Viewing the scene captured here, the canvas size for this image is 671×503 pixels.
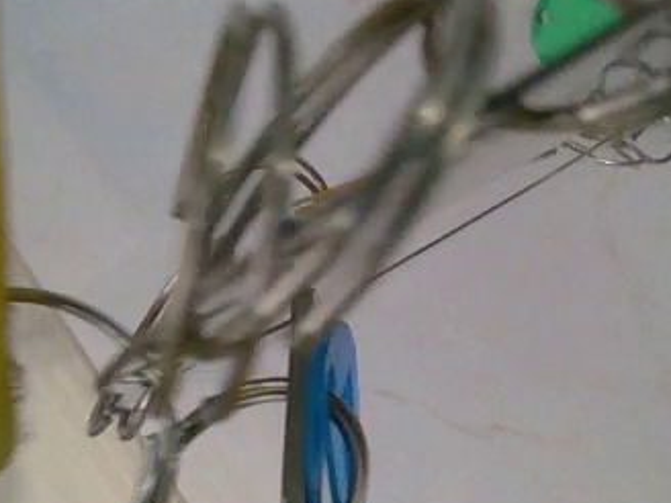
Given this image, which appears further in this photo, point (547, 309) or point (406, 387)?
point (406, 387)

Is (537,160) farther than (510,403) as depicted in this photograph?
No

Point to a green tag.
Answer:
(573, 19)

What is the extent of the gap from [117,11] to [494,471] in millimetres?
276

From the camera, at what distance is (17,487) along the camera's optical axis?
0.603 m

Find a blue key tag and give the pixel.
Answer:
[336,465]

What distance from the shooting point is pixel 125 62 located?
40.8 centimetres

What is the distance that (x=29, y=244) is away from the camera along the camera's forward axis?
63.7 cm

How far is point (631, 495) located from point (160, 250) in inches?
11.52

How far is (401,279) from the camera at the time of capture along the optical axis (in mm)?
311

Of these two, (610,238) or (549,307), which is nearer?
(610,238)

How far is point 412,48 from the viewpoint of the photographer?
0.854 feet

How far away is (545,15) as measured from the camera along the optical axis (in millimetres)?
221

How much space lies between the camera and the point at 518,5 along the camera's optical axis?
22.7 cm

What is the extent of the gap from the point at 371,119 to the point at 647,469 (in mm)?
151

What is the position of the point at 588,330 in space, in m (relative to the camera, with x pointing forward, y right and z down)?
(0.252, 0.080, 0.025)

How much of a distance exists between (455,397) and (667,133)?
14.3 centimetres

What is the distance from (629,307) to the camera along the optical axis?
0.776ft

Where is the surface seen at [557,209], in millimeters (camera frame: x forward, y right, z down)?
(244, 67, -12)

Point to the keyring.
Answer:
(365,88)
